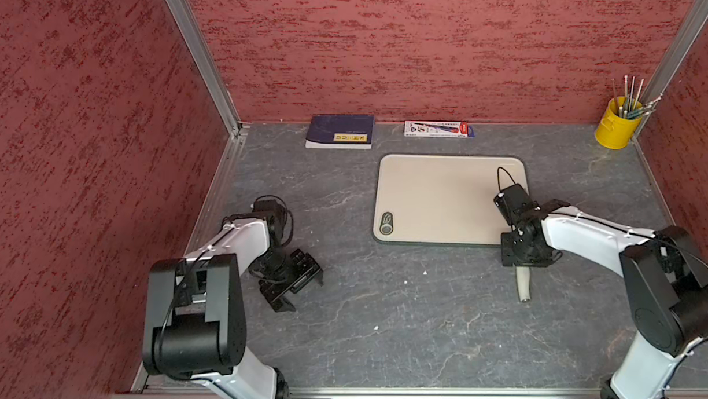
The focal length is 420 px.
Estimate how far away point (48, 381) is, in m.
0.64
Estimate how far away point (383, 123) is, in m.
1.27
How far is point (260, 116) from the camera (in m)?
1.26
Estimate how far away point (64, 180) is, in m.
0.67
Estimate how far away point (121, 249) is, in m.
0.80
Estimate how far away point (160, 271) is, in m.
0.48
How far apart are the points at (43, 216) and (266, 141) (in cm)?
59.6
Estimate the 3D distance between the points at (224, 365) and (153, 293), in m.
0.11
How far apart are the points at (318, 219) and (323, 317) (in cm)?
24.5
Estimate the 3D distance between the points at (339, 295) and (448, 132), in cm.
54.4
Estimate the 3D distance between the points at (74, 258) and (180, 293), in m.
0.34
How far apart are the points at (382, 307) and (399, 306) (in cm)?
3.7
